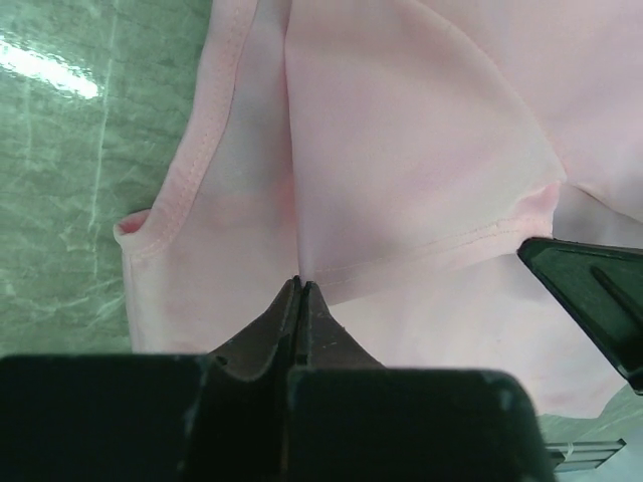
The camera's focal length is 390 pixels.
Input: Can you estimate how far pixel [112, 213] is from pixel [550, 77]? Use inches. Roughly is fine. Tell me briefly.
Output: About 8 inches, straight-line.
Input: What's the camera's distance to pixel [461, 314]? Use inches. Roughly is fine. Tell me briefly.
Output: Somewhere near 11 inches.
Input: Please tell me the depth of pixel [371, 244] as seen from the camera. Use inches. Roughly is fine. Tell me briefly.
Output: 7 inches or so.
Input: What's the spatial distance between pixel [152, 306] and pixel [115, 141]? Use inches. Roughly is fine. Tell me briefly.
Output: roughly 3 inches
Input: Please report how much more distance separates the camera from pixel [152, 306] than from pixel [73, 88]. Use inches. Roughly is fine. Tell me briefly.
Output: Roughly 2 inches.
Input: Guess how far pixel [115, 141] is from the lens. Use inches. Roughly is fine. Tell me briefly.
Output: I'd say 6 inches.
